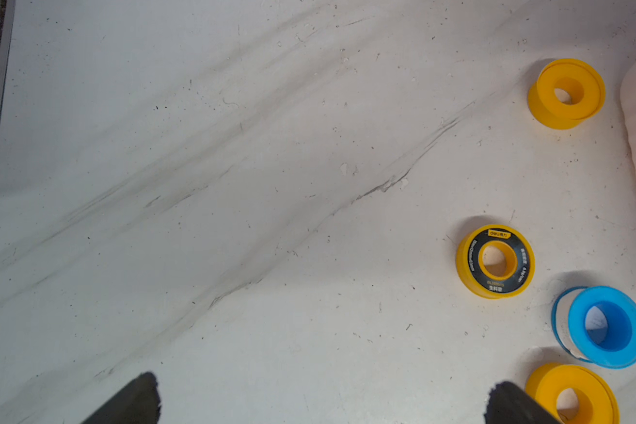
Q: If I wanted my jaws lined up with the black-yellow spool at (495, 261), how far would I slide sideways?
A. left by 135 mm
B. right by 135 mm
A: B
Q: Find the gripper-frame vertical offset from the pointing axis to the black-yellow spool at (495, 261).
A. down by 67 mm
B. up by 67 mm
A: A
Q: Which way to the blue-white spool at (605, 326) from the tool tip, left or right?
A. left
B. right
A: B
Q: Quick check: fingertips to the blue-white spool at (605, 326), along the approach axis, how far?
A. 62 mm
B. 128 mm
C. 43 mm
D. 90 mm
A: B
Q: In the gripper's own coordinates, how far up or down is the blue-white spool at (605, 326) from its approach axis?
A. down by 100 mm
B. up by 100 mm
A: A
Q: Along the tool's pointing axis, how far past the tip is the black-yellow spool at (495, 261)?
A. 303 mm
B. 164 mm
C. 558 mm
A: B
